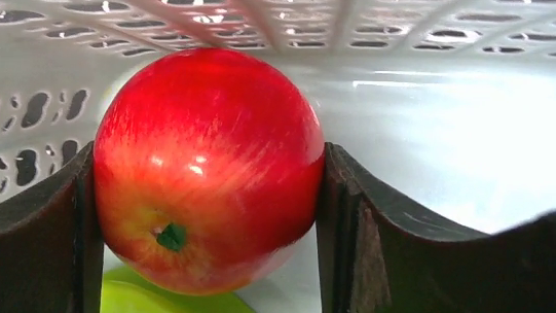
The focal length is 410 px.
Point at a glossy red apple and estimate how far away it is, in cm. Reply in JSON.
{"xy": [208, 163], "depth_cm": 10.0}
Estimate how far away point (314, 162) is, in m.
0.118
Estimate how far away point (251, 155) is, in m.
0.103
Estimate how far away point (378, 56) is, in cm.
15.8
